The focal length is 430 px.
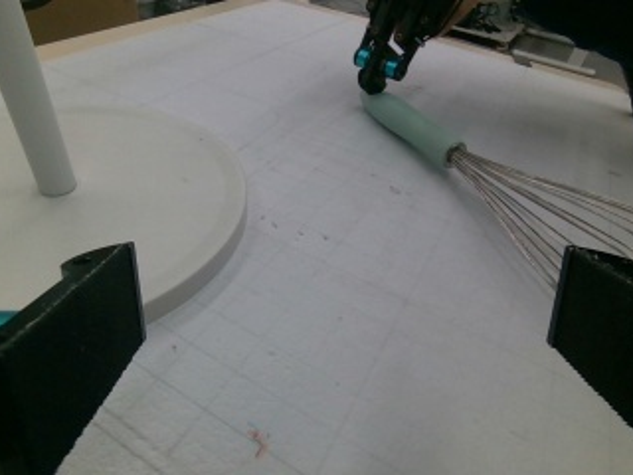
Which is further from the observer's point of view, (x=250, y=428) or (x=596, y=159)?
(x=596, y=159)

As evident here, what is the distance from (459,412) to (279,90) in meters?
0.324

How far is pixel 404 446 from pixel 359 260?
0.333 feet

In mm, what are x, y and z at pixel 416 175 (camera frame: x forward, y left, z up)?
(317, -73, 46)

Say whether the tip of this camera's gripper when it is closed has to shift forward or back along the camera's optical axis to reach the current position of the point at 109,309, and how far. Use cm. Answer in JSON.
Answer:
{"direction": "back", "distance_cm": 3.4}

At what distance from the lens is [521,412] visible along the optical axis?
179 mm

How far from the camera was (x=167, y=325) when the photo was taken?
0.187 metres

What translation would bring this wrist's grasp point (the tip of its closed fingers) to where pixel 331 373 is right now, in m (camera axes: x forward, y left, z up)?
(0.067, 0.000, -0.050)

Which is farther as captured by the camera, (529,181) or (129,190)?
(529,181)

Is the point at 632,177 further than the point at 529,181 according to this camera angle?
Yes

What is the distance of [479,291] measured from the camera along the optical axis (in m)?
0.231

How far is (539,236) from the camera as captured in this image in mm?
278

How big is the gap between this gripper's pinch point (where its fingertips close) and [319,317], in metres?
0.093

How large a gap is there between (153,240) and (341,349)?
10.6 centimetres

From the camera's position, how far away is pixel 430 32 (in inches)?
13.87

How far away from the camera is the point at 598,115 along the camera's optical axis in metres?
0.462

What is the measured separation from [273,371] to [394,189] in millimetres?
166

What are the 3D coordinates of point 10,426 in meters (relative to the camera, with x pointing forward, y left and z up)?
(0.055, 0.040, -0.025)

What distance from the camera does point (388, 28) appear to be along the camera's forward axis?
360 mm

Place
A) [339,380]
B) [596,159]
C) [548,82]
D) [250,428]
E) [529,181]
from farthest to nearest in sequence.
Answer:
[548,82]
[596,159]
[529,181]
[339,380]
[250,428]

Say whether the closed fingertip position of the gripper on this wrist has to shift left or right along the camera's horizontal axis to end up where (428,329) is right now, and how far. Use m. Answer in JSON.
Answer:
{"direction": "right", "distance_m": 0.047}

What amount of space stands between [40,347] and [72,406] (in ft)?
0.042

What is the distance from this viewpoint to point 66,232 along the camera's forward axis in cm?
20.8

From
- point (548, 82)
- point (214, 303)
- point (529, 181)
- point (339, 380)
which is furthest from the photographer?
point (548, 82)

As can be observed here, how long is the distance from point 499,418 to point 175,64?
1.327ft

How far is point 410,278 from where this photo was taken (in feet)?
0.762

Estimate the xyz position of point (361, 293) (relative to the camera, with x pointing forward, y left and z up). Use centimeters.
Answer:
(21.8, -2.2, -2.8)
